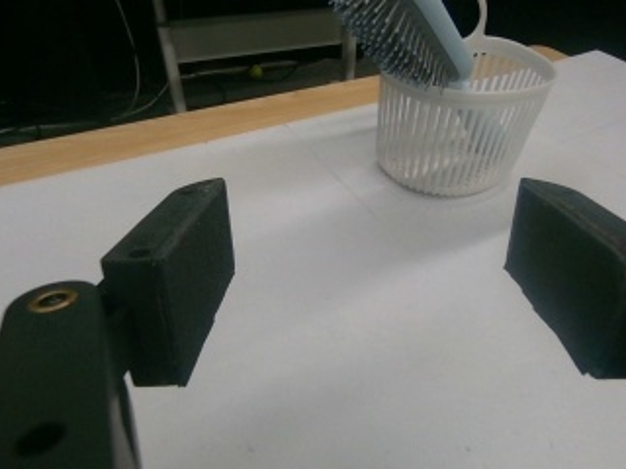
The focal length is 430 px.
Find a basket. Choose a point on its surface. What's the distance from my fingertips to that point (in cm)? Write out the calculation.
Where the fingertips would meet: at (369, 216), depth ≈ 10.8 cm
Basket: at (452, 129), depth ≈ 30.2 cm
Forward = object depth − fingertip depth = 30.2 − 10.8 = 19.4 cm
Right of the fingertips ≈ 6.8 cm
Down from the fingertips ≈ -7.0 cm
Distance = √(forward² + right² + down²) = √(19.4² + 6.8² + (-7.0)²) = 21.7 cm
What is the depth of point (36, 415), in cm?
5.0
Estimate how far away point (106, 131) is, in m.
0.420
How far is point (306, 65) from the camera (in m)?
2.185
